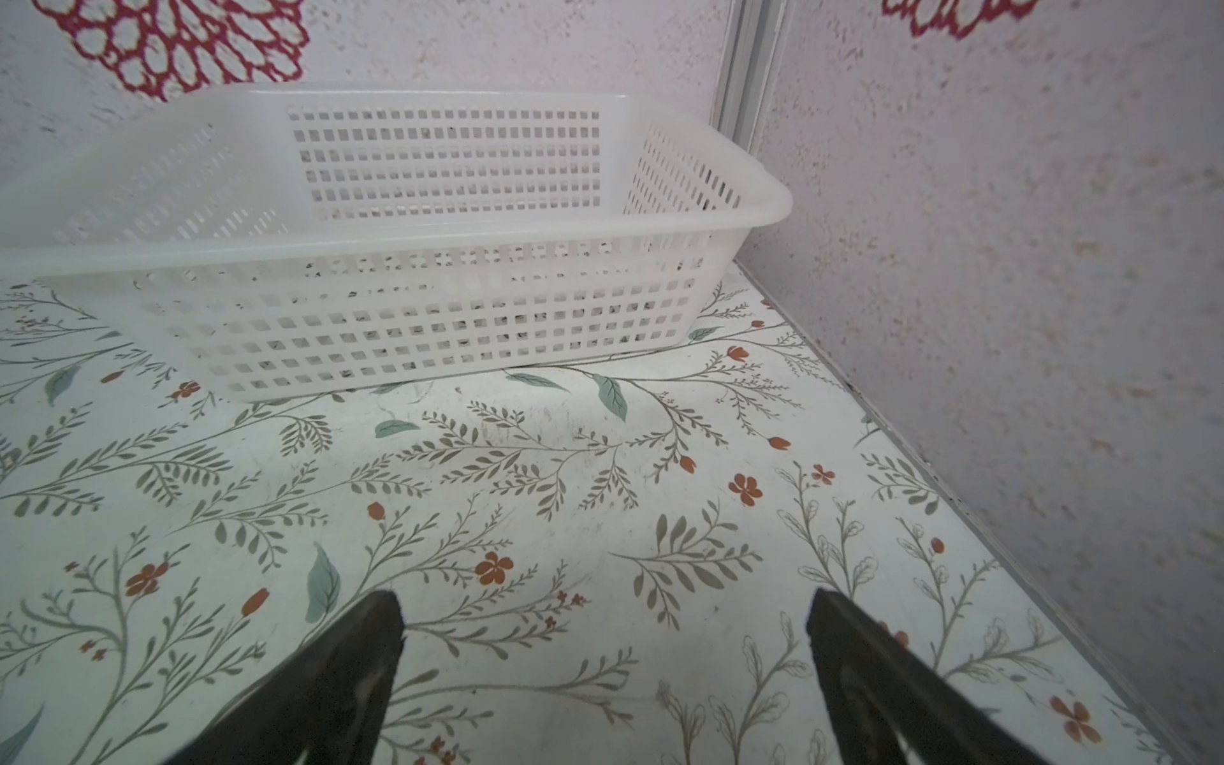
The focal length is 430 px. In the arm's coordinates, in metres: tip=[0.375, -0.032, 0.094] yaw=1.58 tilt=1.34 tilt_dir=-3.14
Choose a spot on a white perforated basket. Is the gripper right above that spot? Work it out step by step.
White perforated basket: pixel (303, 275)
Spot straight below the gripper: (596, 725)
Gap right in the picture ≈ -0.122 m
Gap up in the picture ≈ 0.116 m
Picture right, in the arm's axes = (cos(yaw), sin(yaw)) = (cos(1.58), sin(1.58)) = (-0.009, 1.000)
Picture up, in the arm's axes = (-sin(yaw), cos(yaw)) = (-1.000, -0.009)
Move = gap right · picture right + gap up · picture up = -0.122 · (-0.009, 1.000) + 0.116 · (-1.000, -0.009) = (-0.115, -0.123) m
Goal = tip + move = (0.375, -0.032) + (-0.115, -0.123) = (0.260, -0.155) m
Distance to move = √((-0.115)² + (-0.123)²) = 0.168 m
Lined up (within 0.02 m)? 0.168 ≥ 0.02, so no
